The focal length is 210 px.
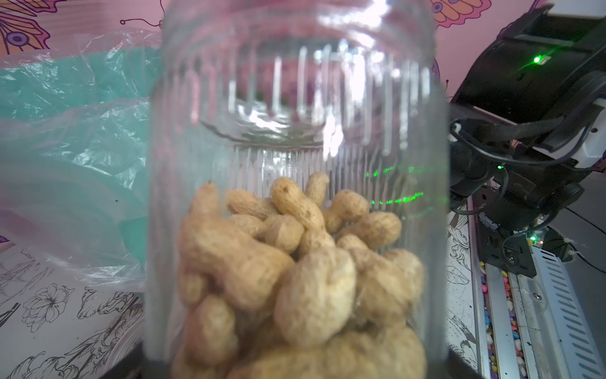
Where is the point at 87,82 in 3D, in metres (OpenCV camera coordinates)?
(-0.255, -0.120, 0.264)

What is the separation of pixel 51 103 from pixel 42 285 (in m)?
0.271

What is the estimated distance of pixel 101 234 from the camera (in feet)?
0.561

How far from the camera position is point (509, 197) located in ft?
1.192

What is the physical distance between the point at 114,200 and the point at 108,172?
0.075ft

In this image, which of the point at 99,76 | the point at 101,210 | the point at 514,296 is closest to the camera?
the point at 101,210

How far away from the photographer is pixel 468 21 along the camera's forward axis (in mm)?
496

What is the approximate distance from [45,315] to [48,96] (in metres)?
0.281

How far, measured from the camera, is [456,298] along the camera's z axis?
12.35 inches

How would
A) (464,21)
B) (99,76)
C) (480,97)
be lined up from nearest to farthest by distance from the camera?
(480,97) < (99,76) < (464,21)

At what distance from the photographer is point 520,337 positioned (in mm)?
282

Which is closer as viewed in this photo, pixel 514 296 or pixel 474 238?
pixel 514 296

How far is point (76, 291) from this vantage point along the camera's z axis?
321 mm

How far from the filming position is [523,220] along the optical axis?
35.8cm

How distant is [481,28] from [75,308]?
3.052 feet

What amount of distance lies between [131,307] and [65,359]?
7.5cm

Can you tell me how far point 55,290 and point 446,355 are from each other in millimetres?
492

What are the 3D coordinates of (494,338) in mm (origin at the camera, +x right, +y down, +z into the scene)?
(267, 190, 282)

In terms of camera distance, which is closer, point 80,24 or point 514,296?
point 514,296

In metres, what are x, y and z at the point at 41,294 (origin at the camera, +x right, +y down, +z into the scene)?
(-0.376, 0.153, 0.318)

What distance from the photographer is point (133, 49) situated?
0.946 ft

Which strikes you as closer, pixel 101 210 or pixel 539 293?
pixel 101 210

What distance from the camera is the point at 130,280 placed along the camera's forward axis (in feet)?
0.706
